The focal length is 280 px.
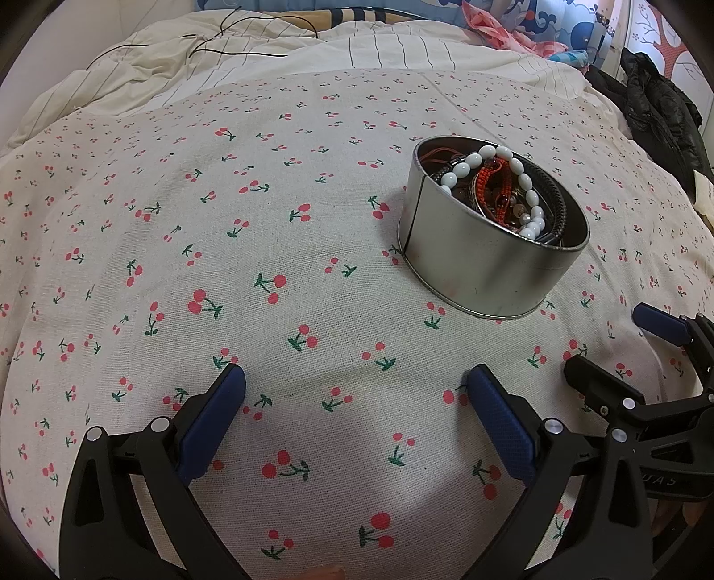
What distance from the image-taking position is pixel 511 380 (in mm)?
102

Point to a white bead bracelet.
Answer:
[530, 196]

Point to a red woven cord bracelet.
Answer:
[488,176]

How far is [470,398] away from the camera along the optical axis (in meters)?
0.10

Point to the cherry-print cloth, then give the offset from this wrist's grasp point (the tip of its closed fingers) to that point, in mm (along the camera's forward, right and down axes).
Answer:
[267, 222], offset (8, -47, -71)

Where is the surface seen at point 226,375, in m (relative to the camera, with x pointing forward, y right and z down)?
(0.090, -0.048, 0.031)

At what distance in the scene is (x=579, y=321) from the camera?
0.394ft

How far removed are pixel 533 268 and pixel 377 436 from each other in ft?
0.29

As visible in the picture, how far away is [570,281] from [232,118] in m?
0.31

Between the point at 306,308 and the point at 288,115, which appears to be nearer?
the point at 306,308

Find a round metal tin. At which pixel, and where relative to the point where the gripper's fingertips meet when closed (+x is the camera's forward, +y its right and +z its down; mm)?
(482, 263), offset (-30, 50, -45)

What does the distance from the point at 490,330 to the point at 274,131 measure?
0.747 feet

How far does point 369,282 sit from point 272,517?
106mm

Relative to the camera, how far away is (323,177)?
0.534 feet

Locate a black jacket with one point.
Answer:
(656,106)

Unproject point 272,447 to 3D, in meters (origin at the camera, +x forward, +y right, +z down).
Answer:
(0.087, -0.031, 0.058)

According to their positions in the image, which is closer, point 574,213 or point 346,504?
point 346,504

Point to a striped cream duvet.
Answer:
(222, 58)

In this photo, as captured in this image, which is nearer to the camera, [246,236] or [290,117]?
[246,236]

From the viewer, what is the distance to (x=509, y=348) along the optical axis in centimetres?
11.1

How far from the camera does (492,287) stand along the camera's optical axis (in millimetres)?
108

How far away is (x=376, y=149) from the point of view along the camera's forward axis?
0.625 feet

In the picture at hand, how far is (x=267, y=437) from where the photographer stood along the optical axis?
0.293 feet
